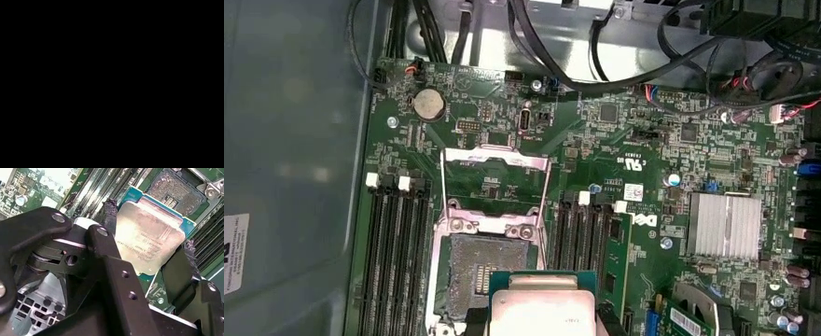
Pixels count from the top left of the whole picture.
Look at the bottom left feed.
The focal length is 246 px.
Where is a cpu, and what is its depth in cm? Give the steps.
Position in the image: (146, 238)
Edges: (116, 216), (173, 253)
Size in the image = sqrt((173 - 116)^2 + (253 - 216)^2) = 68 px
True size: about 4.2 cm
Distance = focal length * true size / size in the image = 246 * 4.2 / 68 = 15.2 cm
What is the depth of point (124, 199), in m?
0.14
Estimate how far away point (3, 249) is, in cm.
7.3
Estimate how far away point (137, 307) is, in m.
0.07
